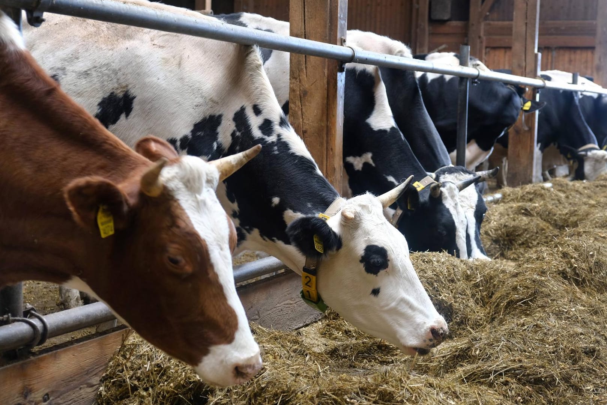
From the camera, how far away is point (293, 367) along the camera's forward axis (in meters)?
2.78

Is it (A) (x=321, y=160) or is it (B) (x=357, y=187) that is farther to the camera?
(B) (x=357, y=187)

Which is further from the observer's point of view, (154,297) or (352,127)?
(352,127)

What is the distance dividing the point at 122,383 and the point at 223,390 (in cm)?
45

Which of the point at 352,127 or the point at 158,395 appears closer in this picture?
the point at 158,395

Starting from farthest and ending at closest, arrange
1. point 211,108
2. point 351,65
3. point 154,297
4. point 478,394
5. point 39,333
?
point 351,65, point 211,108, point 478,394, point 39,333, point 154,297

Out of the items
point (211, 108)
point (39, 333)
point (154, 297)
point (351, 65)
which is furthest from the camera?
point (351, 65)

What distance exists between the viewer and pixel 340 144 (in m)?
3.88

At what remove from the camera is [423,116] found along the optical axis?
18.3ft

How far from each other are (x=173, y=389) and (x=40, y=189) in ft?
3.55

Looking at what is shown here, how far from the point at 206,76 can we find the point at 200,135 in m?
0.34

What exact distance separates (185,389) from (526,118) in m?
7.35

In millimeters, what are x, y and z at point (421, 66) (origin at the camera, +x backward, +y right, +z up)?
(-4395, 853, 988)

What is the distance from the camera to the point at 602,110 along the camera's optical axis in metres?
11.6

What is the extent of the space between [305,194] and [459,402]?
1.27m

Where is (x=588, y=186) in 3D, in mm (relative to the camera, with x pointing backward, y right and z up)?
(-8633, 4055, 225)

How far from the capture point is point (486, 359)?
3047mm

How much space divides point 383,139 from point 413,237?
820 millimetres

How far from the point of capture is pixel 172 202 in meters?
1.79

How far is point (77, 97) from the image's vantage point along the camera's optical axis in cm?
319

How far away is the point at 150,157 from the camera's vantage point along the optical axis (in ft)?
6.79

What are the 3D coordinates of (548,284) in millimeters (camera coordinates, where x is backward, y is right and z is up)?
(-3838, 1553, -518)

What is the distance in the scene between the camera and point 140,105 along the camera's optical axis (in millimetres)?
3293
